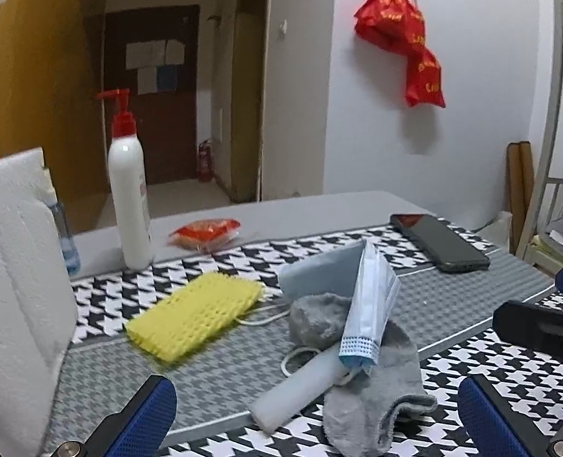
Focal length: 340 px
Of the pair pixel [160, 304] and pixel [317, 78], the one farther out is pixel [317, 78].
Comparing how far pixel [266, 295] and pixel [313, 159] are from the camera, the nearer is pixel [266, 295].
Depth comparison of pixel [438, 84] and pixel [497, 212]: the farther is pixel [497, 212].
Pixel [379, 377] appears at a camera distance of 21 centimeters.
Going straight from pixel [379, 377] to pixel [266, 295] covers 14 centimeters.
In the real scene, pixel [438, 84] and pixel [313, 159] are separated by 69 centimeters, point to point.
